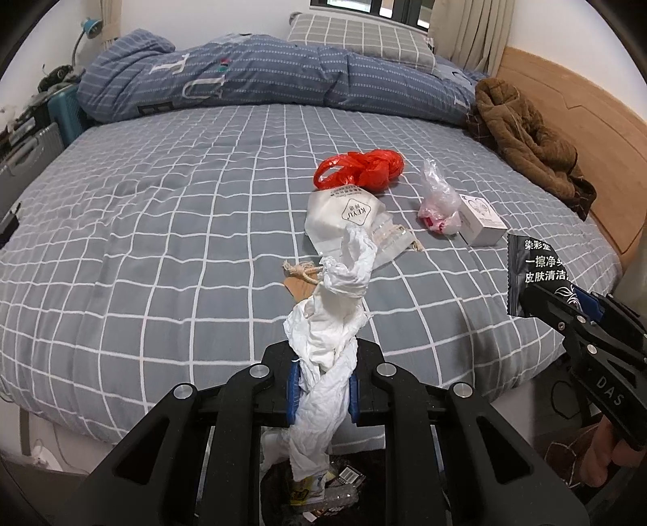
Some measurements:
is the bed at [170, 227] closer than 50 cm to the camera
(yes/no)
Answer: Yes.
Estimate the distance that separates the bed at [170, 227] and the crumpled white tissue at [328, 336].
Answer: 25.0 cm.
Which of these is closer to the viewer: the white box at [483, 221] or the crumpled white tissue at [328, 336]?
Answer: The crumpled white tissue.
Depth reading at pixel [158, 292]?
Answer: 19.3 cm.
